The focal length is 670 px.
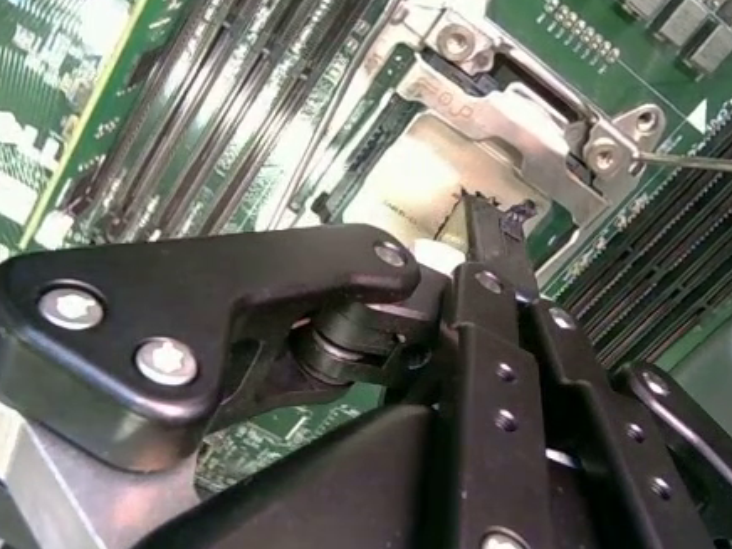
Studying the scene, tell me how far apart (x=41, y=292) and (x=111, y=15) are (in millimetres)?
109

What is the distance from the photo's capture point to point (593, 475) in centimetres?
8.6

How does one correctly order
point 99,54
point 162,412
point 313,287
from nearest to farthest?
point 162,412 → point 313,287 → point 99,54

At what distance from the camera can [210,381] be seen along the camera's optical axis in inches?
2.87

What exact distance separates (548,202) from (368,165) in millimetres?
46

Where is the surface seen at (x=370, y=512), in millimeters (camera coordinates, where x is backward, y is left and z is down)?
(-69, -1, 25)

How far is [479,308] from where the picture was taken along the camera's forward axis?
110 mm

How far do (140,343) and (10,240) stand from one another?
0.141 metres

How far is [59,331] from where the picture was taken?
0.229 feet

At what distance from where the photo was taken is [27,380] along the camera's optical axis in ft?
0.229

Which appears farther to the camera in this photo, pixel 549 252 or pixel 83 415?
pixel 549 252

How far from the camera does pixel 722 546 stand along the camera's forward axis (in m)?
0.096

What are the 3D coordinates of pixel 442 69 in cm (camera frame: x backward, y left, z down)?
(-15.5, -1.8, -4.8)

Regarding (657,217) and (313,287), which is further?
(657,217)

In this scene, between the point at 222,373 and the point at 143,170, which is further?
the point at 143,170

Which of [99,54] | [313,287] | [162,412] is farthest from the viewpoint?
[99,54]

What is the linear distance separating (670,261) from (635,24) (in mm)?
64

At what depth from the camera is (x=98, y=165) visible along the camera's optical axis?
0.549 ft

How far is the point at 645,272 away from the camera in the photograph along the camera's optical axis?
178mm

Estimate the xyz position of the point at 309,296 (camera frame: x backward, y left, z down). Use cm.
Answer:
(-9.7, 0.8, 0.3)

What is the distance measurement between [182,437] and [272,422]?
0.152m

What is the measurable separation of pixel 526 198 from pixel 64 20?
0.118 metres

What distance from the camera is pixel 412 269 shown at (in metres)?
0.114
